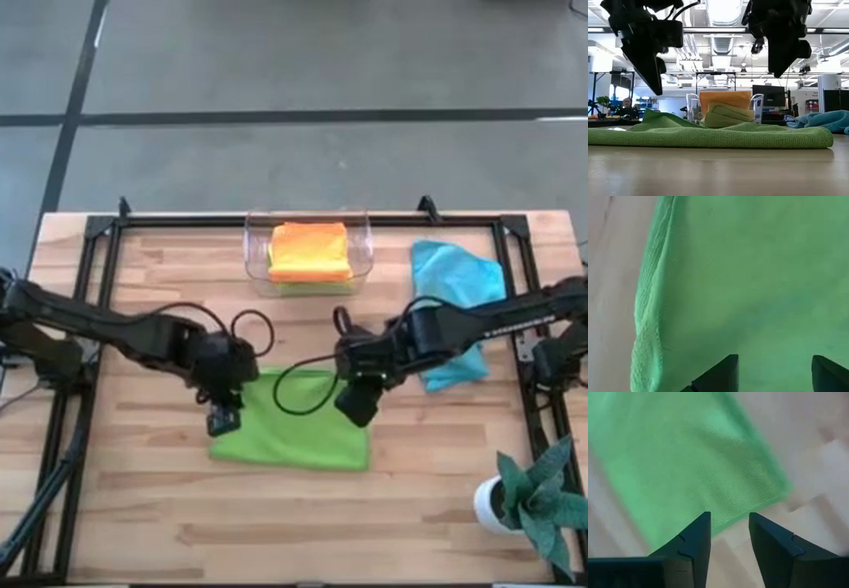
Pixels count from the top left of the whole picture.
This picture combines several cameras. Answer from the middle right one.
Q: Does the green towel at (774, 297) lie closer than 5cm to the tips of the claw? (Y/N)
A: N
